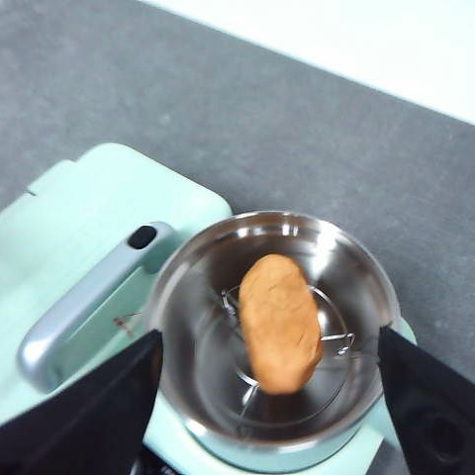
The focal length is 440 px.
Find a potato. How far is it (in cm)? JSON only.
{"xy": [280, 322], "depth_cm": 27.1}
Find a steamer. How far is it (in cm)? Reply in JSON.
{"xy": [340, 267], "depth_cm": 29.6}
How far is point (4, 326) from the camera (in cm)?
32.6
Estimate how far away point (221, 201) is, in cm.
38.9
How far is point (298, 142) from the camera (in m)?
0.556
